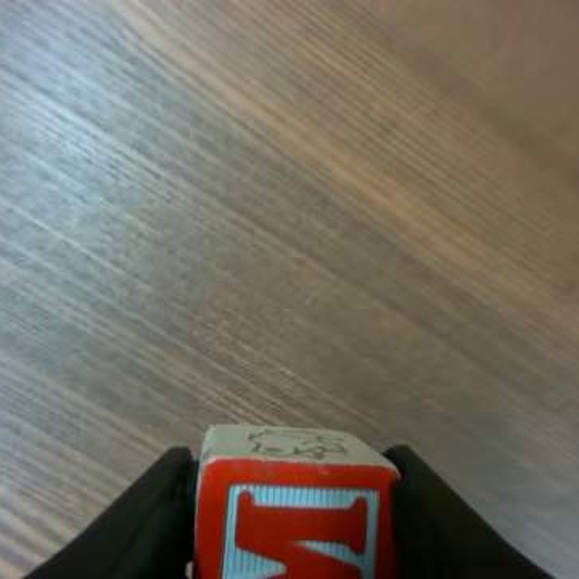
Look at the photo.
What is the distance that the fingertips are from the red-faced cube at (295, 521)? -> 0.8 inches.
